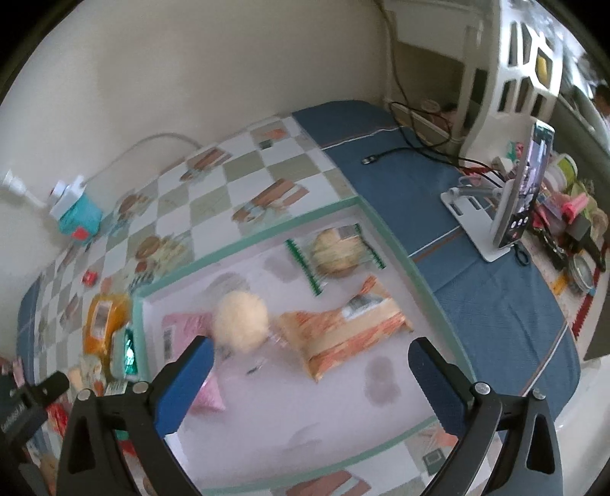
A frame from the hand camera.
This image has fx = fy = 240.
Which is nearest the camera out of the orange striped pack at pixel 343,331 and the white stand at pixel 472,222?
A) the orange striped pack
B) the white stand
A)
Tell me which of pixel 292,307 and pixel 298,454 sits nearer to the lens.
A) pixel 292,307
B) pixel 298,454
B)
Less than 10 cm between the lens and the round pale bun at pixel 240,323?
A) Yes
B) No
B)
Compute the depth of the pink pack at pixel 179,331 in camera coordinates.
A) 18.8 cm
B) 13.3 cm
A)
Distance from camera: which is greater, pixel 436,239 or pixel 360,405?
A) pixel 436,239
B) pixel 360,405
A)
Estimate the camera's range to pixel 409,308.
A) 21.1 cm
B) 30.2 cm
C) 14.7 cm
A)
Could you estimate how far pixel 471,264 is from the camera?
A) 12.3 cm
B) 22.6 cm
B)
